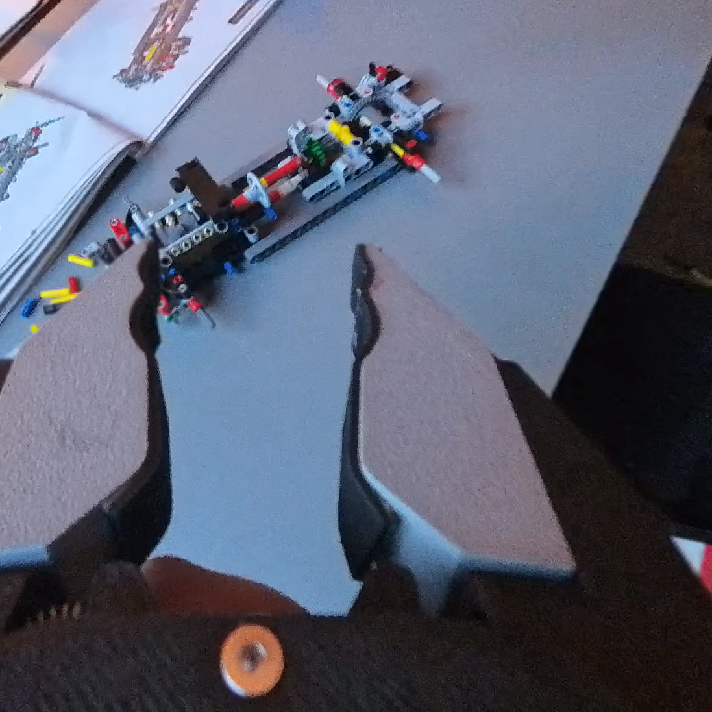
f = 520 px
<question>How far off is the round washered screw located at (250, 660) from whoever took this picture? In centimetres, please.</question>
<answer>Roughly 5.5 centimetres.</answer>
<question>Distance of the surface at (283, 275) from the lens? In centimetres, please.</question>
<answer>Roughly 32.8 centimetres.</answer>
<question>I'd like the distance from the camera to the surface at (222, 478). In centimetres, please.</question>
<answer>Roughly 28.5 centimetres.</answer>
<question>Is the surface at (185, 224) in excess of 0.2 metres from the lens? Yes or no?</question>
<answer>Yes.</answer>
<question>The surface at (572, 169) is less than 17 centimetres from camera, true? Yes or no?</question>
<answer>No.</answer>
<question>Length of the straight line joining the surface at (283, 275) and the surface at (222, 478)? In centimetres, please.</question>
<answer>Roughly 12.8 centimetres.</answer>
